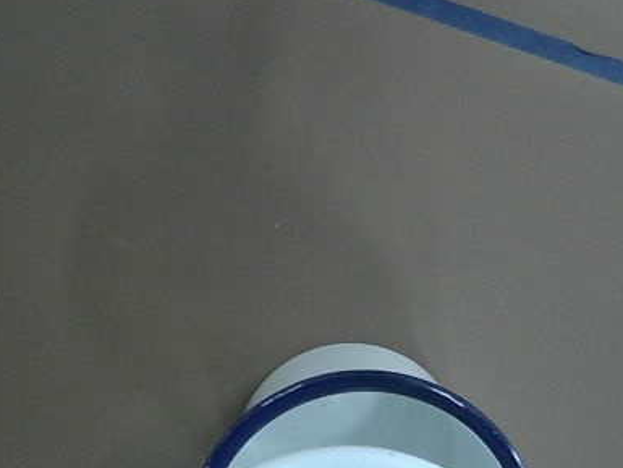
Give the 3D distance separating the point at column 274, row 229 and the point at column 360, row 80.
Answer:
72 mm
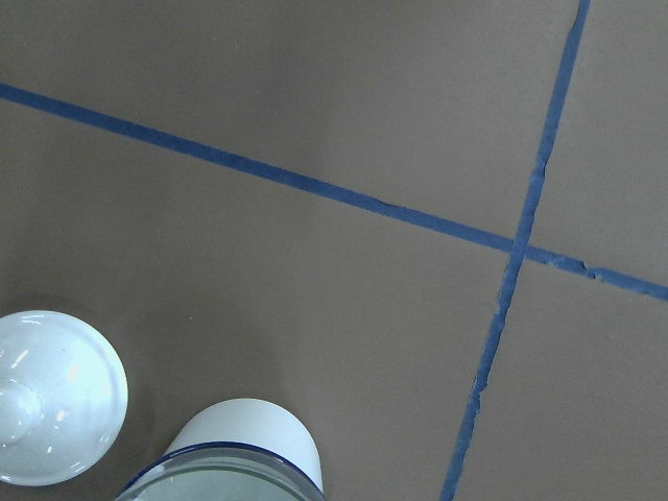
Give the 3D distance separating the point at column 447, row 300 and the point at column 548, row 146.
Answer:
127 mm
